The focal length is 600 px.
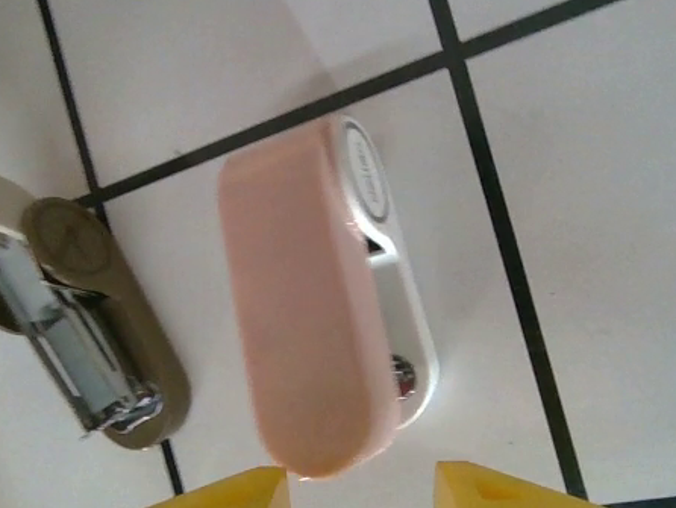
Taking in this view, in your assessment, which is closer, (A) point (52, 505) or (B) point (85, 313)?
(B) point (85, 313)

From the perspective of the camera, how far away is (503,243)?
12.5cm

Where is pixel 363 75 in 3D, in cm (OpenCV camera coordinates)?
(0.6, -3.9, 13.3)

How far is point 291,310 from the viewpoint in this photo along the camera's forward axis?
0.335 feet

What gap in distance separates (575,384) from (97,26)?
14.6cm

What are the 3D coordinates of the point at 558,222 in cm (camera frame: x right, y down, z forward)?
(4.5, -0.6, 12.1)

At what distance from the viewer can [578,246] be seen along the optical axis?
120 millimetres

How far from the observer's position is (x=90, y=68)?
0.160 m

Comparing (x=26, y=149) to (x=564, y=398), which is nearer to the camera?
(x=564, y=398)

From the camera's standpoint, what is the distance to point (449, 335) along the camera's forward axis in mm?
130

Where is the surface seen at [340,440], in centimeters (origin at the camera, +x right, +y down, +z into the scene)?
(0.0, 3.0, 9.6)

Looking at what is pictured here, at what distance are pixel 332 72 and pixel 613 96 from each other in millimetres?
59

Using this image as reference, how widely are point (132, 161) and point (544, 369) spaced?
0.113m

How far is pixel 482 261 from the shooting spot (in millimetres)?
127

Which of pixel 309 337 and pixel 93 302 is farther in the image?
pixel 93 302

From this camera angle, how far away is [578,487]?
12.2 cm

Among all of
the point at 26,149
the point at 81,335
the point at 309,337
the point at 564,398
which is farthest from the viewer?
the point at 26,149

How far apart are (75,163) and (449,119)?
4.01 inches

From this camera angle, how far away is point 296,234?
10.4 centimetres

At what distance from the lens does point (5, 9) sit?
0.169 meters

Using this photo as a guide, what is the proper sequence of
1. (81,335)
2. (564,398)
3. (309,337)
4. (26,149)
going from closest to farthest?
(309,337)
(564,398)
(81,335)
(26,149)

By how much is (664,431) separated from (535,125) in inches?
2.61

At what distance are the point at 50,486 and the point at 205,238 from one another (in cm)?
9.3
